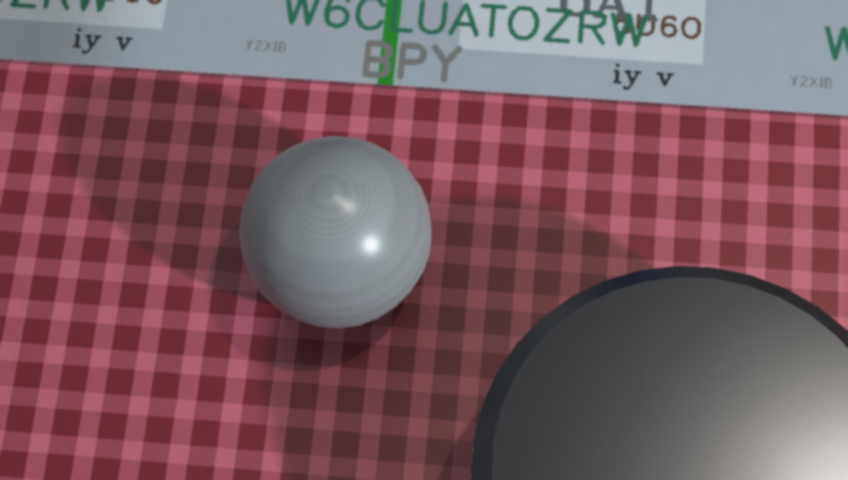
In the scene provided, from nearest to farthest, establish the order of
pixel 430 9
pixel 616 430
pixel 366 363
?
pixel 616 430 < pixel 366 363 < pixel 430 9

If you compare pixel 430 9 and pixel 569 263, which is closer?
pixel 569 263

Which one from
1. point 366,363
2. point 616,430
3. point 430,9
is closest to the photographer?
point 616,430

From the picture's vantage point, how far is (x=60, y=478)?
412mm

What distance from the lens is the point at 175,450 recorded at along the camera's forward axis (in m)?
0.414

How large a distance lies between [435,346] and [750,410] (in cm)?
7.5

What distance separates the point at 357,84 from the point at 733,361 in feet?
0.380

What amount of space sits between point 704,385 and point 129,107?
149 millimetres

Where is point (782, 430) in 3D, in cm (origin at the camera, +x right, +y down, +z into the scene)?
(6.8, 3.6, 37.5)

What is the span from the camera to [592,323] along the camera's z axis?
0.384 m

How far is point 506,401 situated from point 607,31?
1.042 metres

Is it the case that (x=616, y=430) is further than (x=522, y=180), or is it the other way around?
(x=522, y=180)

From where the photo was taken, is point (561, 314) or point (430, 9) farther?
point (430, 9)

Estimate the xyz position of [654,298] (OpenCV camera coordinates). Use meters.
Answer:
(0.045, 0.011, 0.386)

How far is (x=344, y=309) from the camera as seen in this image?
0.398 meters

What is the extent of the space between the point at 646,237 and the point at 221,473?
0.105 m

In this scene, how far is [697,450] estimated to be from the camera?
37.4 centimetres

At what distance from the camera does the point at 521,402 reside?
14.91 inches

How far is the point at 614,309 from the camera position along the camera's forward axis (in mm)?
385

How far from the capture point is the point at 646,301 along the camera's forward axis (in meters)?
0.386

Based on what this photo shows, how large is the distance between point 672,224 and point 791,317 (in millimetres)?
53

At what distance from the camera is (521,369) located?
0.381m

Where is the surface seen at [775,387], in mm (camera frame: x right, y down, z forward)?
(67, 28, 378)
